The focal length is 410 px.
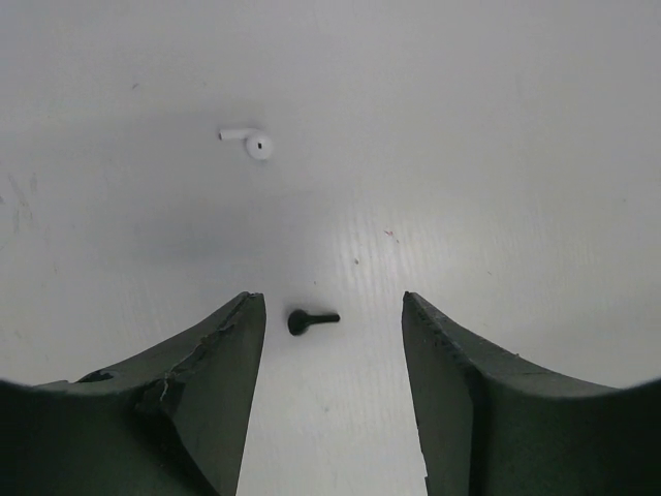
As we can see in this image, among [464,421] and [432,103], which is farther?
[432,103]

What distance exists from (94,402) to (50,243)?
0.233 metres

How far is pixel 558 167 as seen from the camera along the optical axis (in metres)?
0.273

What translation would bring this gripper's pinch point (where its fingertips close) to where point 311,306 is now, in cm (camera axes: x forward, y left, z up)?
(10.8, 1.2, -1.6)

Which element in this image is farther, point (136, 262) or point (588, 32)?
point (588, 32)

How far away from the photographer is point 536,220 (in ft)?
0.899

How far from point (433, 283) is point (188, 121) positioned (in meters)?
0.184

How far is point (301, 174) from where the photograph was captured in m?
0.251

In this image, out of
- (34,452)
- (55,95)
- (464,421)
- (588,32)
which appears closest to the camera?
(34,452)

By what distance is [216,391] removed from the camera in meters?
0.094

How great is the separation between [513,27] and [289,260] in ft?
0.694

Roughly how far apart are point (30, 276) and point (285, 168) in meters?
0.163

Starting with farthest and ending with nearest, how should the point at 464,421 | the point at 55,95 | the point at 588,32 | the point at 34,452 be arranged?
the point at 588,32, the point at 55,95, the point at 464,421, the point at 34,452

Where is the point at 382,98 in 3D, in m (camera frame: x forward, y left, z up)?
(0.255, -0.033, 0.097)

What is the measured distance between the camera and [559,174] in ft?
0.898

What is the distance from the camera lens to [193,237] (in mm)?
245

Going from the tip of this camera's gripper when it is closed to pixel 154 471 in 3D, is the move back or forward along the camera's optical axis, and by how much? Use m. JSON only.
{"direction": "back", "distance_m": 0.082}

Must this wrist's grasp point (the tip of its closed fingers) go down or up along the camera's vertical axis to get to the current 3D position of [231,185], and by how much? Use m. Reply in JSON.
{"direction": "up", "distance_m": 0.058}

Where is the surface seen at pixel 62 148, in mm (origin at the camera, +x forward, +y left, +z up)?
(232, 156, 60)

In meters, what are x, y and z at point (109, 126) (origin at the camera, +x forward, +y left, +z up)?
(0.235, 0.129, 0.073)

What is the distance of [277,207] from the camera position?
0.251m

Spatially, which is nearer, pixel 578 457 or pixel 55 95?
pixel 578 457

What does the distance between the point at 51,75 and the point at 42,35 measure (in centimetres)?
2.2

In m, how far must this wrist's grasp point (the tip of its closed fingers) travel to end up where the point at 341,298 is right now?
0.111

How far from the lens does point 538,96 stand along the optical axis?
26.8 centimetres

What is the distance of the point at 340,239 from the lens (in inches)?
10.12

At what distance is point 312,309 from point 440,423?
0.167 meters
